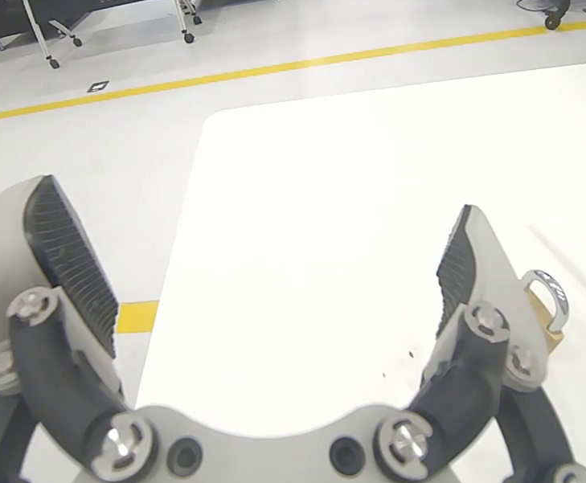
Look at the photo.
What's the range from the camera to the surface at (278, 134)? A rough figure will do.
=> 0.46 m.
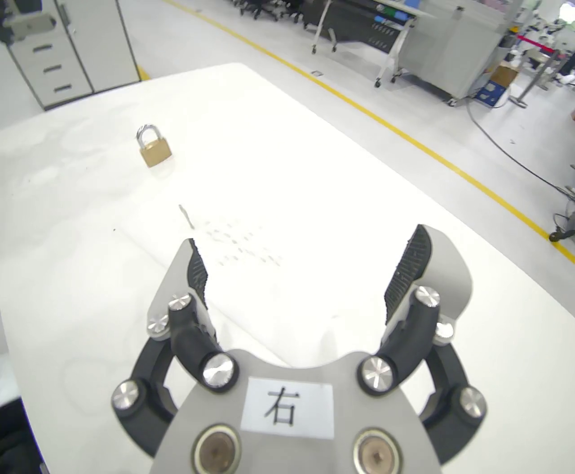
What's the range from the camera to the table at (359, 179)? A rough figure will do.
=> 0.39 m.
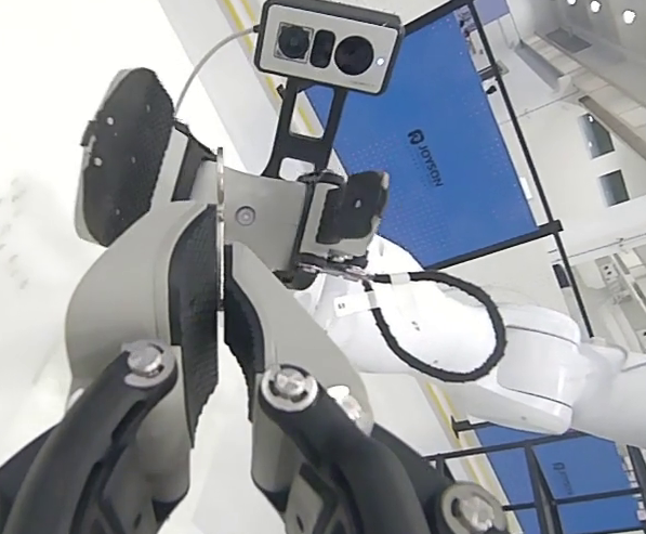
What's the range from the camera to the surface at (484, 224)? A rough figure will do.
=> 3.31 m.
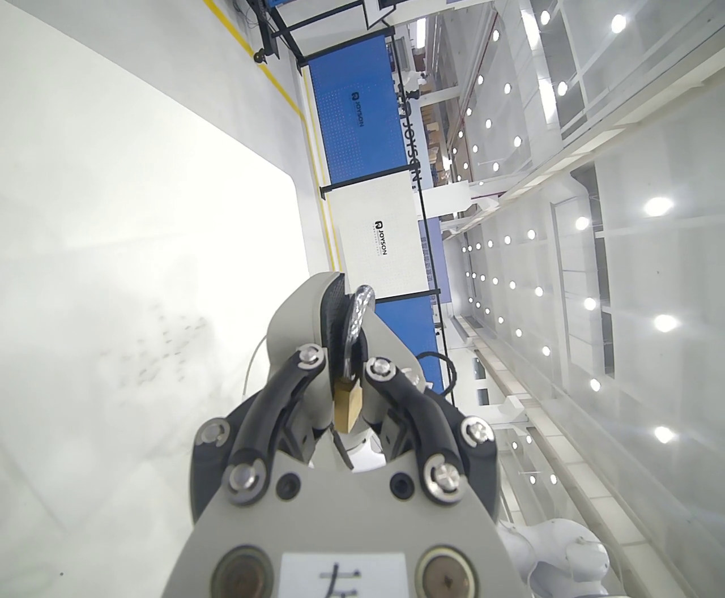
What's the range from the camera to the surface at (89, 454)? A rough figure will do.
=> 0.21 m.
